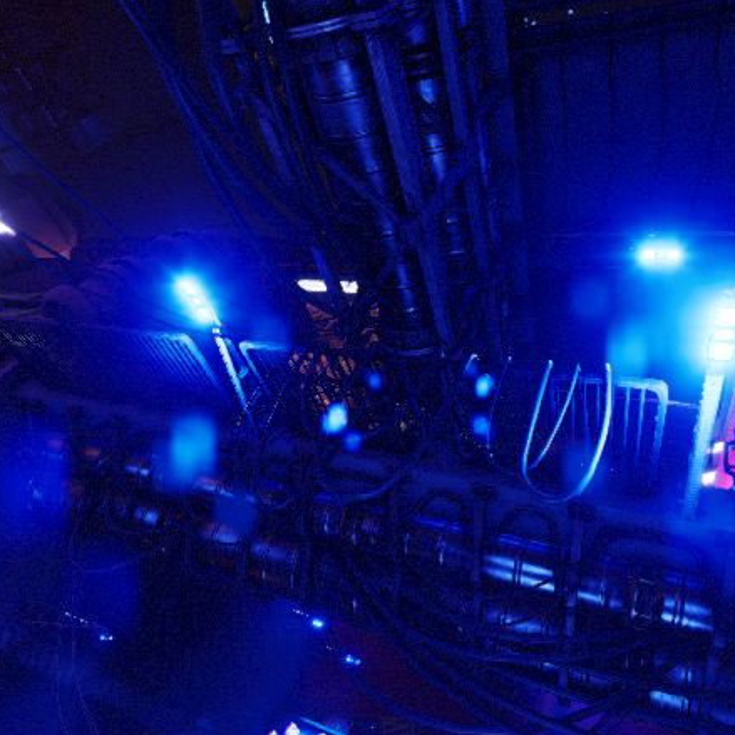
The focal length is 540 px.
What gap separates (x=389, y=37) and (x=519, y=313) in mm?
7554

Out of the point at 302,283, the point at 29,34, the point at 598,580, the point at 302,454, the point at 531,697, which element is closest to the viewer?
the point at 598,580

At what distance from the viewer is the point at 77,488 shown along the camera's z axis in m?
14.2

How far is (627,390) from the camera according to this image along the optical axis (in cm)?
607

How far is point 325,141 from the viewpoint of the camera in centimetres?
783

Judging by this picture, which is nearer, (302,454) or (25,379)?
(302,454)

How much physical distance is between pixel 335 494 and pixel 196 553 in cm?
755

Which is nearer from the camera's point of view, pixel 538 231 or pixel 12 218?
pixel 538 231

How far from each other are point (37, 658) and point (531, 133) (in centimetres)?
2040

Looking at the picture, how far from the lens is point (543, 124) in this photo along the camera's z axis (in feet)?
35.4

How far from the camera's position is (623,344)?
13538 mm

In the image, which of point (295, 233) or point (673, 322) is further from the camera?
point (673, 322)

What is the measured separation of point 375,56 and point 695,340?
1041cm

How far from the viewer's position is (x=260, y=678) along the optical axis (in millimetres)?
23885

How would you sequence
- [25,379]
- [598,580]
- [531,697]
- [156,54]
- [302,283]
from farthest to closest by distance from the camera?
[302,283], [531,697], [25,379], [598,580], [156,54]

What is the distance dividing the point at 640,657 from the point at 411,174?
7802 mm

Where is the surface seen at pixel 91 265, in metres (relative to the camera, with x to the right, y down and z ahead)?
(-34.06, -12.43, 71.86)

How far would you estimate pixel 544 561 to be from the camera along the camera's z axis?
7998mm

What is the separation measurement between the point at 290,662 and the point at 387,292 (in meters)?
23.2

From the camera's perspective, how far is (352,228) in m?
8.51

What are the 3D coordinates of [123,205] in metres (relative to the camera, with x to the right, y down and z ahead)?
(-35.81, -23.78, 85.68)

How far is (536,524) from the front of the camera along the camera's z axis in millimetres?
8497

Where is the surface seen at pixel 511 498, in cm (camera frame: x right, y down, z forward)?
(229, 207, 813)
